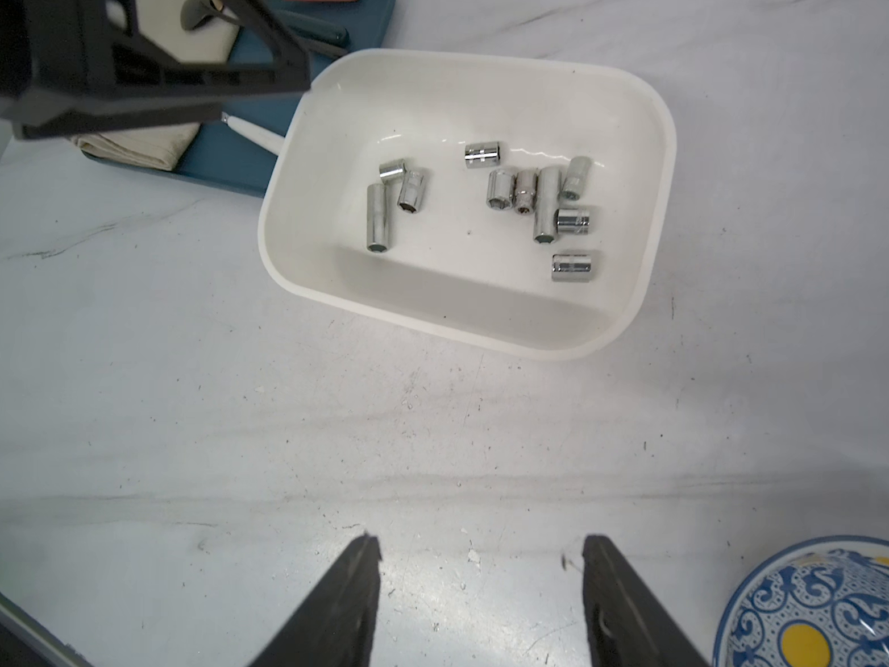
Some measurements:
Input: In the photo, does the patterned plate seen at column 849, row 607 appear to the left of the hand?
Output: No
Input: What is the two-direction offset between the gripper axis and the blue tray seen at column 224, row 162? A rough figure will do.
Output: To center the blue tray seen at column 224, row 162 on the tool axis, the gripper moves 24 cm left and 7 cm up.
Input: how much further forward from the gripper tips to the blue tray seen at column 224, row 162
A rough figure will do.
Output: Still 32 cm.
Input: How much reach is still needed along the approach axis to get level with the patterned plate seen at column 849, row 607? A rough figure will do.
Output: The patterned plate seen at column 849, row 607 is 6 cm ahead.
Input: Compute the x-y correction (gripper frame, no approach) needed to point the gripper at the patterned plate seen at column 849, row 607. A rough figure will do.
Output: It's 19 cm right and 11 cm down in the gripper's frame.
